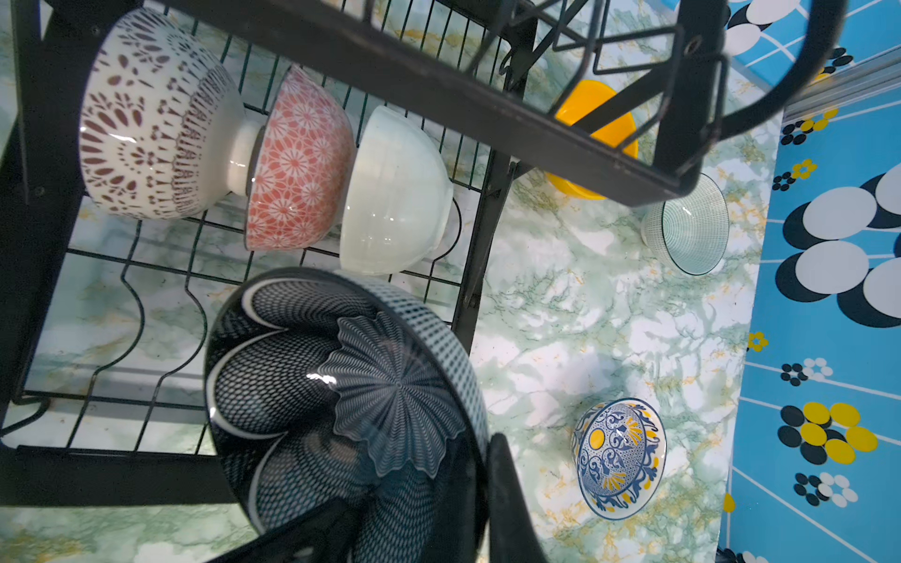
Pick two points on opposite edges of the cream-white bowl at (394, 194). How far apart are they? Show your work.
Actual size ≈ 7.3 cm
Edges: (349, 184), (451, 207)
Apparent size = sqrt((451 - 349)^2 + (207 - 184)^2) = 105 px
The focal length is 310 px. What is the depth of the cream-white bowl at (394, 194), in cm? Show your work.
Distance from the camera = focal length * actual size / apparent size = 310 * 7.3 / 105 = 21.6 cm
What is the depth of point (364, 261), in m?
0.22
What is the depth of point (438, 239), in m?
0.24
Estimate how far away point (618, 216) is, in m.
0.41
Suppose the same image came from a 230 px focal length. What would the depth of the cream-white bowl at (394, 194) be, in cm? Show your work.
Distance from the camera = focal length * actual size / apparent size = 230 * 7.3 / 105 = 16.0 cm
